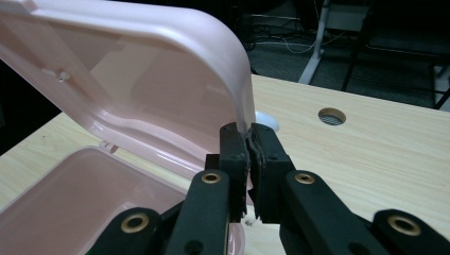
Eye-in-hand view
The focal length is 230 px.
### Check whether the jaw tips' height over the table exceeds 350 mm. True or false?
false

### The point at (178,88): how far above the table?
222 mm

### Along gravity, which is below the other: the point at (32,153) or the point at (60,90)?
the point at (32,153)

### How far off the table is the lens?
315 mm

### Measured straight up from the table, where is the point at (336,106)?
0 mm

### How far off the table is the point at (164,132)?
164 mm

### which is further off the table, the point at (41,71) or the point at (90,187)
the point at (41,71)

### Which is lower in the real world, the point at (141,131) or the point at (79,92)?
the point at (141,131)

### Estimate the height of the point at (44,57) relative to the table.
235 mm

